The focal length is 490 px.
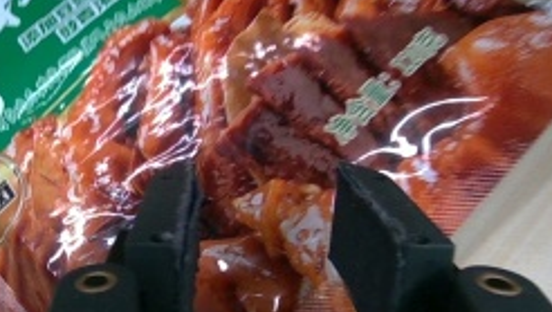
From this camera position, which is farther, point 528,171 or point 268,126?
point 528,171

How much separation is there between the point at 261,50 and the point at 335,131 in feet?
0.102

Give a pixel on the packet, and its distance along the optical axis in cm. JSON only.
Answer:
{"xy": [310, 93], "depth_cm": 13.2}

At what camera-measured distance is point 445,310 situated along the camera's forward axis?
72 millimetres

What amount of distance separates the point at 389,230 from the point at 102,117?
0.090 m

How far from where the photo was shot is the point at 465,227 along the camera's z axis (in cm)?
14.3

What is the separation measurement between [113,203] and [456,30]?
0.104 metres

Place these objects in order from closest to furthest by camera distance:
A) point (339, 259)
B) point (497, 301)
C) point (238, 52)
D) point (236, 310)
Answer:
point (497, 301) → point (339, 259) → point (236, 310) → point (238, 52)

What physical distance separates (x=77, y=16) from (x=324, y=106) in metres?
0.080

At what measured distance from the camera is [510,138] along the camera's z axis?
129 millimetres

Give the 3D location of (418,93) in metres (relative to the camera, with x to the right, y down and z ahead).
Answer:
(0.037, -0.016, 0.132)

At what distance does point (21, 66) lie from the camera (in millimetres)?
138

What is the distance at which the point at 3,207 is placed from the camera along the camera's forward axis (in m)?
0.125

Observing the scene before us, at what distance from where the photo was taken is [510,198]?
0.149 m

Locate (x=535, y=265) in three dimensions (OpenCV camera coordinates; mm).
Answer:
(70, 30, 139)

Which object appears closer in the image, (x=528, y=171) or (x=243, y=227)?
(x=243, y=227)

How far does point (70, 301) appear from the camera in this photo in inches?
2.41

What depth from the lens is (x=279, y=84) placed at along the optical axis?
0.133 meters
